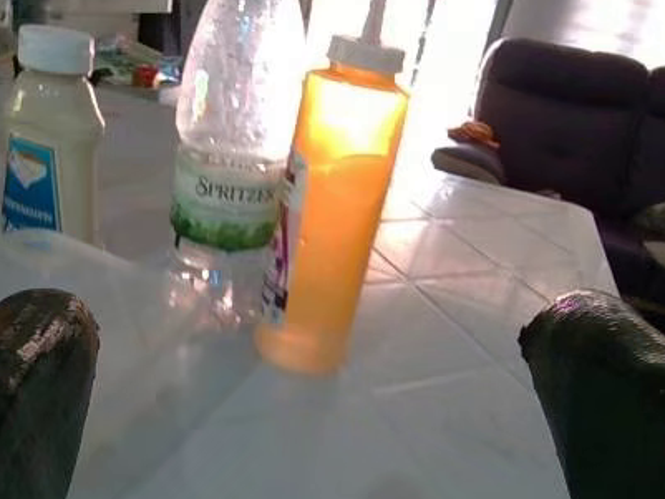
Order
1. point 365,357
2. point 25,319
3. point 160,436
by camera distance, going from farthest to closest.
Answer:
point 365,357
point 160,436
point 25,319

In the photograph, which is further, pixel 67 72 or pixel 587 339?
pixel 67 72

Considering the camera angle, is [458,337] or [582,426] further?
[458,337]

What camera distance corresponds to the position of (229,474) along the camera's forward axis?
0.871 ft

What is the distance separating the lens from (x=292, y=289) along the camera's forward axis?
33.8 cm

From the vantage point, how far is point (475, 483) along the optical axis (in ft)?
0.980

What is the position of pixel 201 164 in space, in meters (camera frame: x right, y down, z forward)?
(-0.068, -0.044, 0.347)

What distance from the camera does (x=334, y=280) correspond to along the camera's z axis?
0.335 meters

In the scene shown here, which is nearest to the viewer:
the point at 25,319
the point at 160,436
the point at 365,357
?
the point at 25,319

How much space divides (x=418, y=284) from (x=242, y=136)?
0.678 ft

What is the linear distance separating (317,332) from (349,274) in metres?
0.034

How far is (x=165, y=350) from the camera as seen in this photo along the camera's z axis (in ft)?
1.034

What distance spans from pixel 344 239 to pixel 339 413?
0.277 feet

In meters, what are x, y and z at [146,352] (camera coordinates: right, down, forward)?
(-0.087, 0.048, 0.305)

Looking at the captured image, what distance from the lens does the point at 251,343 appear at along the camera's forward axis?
358mm

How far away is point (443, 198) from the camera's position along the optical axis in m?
0.742

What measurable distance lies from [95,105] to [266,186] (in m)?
0.109

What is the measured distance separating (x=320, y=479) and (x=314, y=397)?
0.198 ft

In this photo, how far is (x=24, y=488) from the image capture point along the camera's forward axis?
66mm

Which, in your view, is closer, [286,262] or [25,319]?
[25,319]

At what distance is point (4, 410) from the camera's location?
63 mm

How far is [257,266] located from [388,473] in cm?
13.0

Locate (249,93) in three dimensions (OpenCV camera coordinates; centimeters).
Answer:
(-4.2, -7.8, 33.9)
